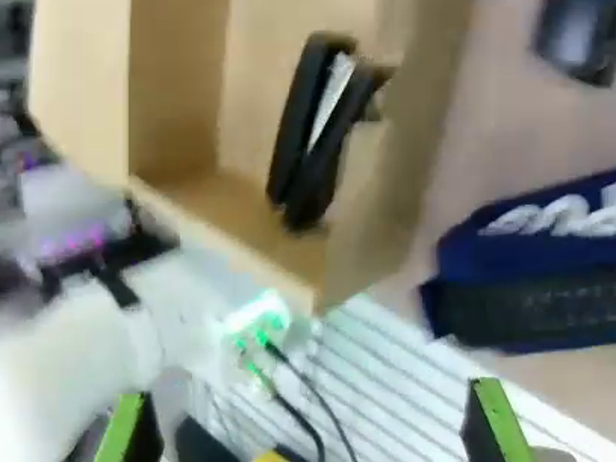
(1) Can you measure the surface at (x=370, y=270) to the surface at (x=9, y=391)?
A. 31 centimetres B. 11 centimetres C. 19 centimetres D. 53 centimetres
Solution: A
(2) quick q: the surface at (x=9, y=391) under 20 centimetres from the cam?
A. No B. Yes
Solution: A
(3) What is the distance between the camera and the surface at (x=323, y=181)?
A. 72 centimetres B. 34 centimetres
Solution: B
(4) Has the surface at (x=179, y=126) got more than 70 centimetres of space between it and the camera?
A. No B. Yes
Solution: A
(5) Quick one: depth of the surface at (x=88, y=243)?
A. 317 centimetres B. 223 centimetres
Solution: B
